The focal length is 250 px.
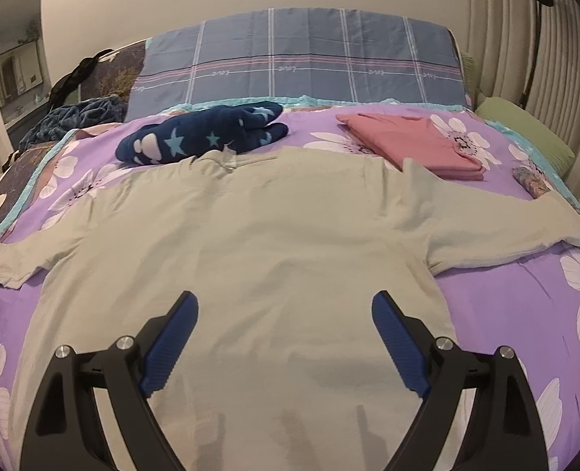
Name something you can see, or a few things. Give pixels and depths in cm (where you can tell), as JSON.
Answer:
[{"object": "grey shirt", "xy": [244, 253], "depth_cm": 23.9}, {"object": "bed", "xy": [524, 313]}]

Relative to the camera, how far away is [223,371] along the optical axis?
0.518 feet

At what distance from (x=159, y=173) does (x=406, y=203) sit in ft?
1.209

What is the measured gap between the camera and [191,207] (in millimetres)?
286

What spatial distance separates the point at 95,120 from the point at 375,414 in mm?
1238

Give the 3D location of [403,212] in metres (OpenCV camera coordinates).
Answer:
(0.127, -0.025, 0.255)

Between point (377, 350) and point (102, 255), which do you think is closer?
point (377, 350)

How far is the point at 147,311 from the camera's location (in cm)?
19.1

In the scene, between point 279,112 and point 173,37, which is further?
point 173,37

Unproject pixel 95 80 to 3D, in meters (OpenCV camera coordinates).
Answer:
(-0.990, -0.780, 0.767)

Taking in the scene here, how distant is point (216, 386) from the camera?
0.150 m

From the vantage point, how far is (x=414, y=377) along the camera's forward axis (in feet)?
0.228

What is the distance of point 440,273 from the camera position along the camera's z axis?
0.643 ft

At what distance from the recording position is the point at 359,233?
0.811ft

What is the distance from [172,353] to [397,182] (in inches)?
12.13

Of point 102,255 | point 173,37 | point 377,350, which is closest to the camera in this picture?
point 377,350

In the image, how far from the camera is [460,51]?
0.758 meters

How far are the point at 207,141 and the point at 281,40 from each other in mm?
725
